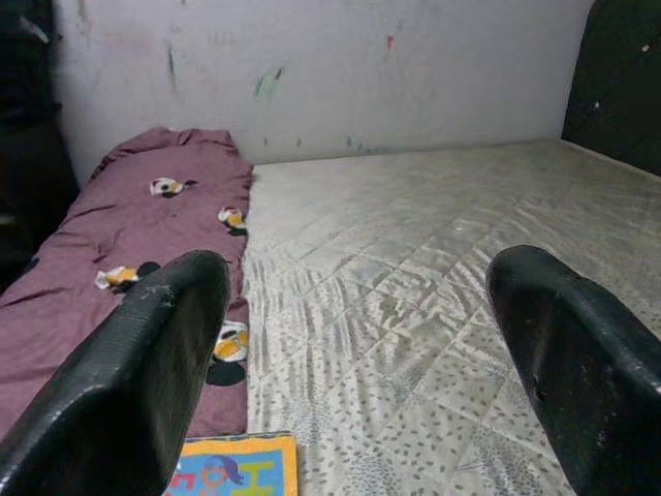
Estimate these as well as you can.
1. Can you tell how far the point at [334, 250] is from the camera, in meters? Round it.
The point at [334, 250] sits about 0.90 meters away.
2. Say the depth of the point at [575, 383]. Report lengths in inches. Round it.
3 inches from the camera.
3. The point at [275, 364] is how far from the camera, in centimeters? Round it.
Its depth is about 62 centimeters.
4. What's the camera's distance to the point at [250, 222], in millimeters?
Roughly 1038 millimeters from the viewpoint.
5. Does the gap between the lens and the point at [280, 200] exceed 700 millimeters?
Yes
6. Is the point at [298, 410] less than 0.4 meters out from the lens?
No
